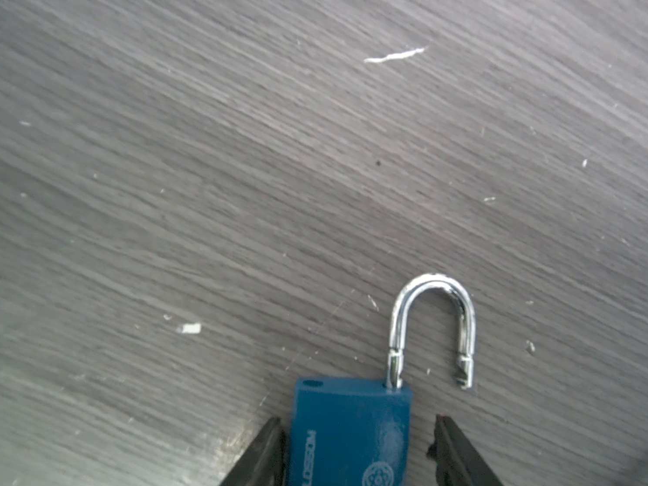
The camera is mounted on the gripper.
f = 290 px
In its own frame, the gripper should go toward the shackle seen at [430, 280] by 2.6 cm right and 3.5 cm up.
To face the padlock seen at [349, 431] head-on, the hand should translate 0.2 cm left and 0.9 cm up.
